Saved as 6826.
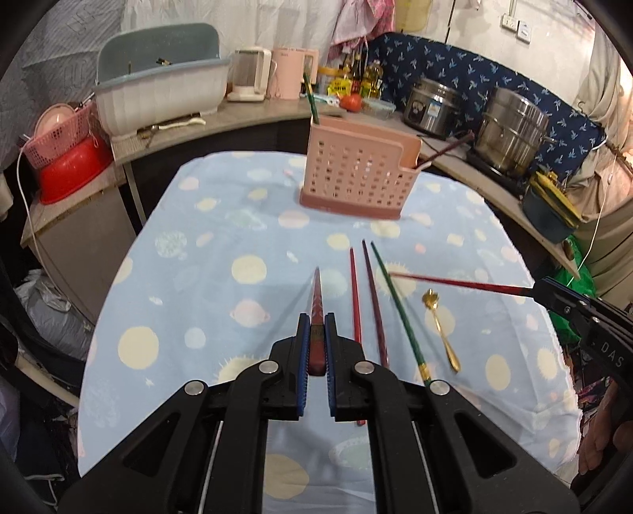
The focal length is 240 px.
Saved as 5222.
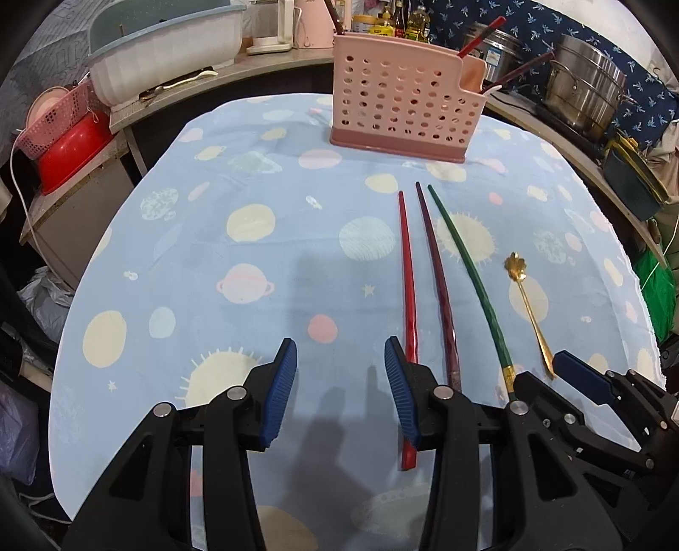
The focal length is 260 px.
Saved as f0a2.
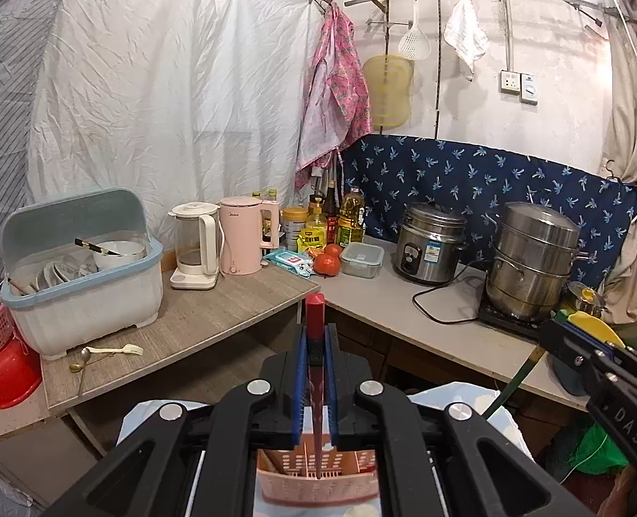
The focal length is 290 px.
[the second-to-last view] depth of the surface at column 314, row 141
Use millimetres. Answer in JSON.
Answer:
{"result_mm": 302}
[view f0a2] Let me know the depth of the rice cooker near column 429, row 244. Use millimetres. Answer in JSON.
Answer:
{"result_mm": 922}
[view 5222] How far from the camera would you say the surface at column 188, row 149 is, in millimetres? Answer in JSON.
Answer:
{"result_mm": 295}
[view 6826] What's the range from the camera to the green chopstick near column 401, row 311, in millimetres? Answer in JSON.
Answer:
{"result_mm": 291}
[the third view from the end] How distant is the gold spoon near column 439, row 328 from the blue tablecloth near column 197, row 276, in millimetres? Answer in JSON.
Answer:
{"result_mm": 319}
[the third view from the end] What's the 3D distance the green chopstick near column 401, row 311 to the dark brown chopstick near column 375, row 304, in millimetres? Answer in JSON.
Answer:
{"result_mm": 36}
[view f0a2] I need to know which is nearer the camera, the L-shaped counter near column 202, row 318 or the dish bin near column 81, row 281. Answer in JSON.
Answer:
{"result": "dish bin"}
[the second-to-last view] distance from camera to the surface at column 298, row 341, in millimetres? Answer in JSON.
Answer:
{"result_mm": 164}
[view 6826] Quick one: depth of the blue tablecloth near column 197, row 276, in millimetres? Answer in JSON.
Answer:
{"result_mm": 281}
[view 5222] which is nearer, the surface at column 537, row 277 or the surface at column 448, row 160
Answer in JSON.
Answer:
{"result": "surface at column 537, row 277"}
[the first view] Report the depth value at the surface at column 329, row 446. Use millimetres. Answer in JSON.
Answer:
{"result_mm": 173}
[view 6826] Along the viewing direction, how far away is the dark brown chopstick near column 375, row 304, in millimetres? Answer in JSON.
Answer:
{"result_mm": 293}
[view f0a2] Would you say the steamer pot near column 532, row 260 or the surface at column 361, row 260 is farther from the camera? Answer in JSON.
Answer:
{"result": "surface at column 361, row 260"}
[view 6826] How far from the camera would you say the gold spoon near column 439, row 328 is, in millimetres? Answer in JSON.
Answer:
{"result_mm": 282}
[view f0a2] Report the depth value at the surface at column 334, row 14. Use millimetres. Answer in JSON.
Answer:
{"result_mm": 1024}
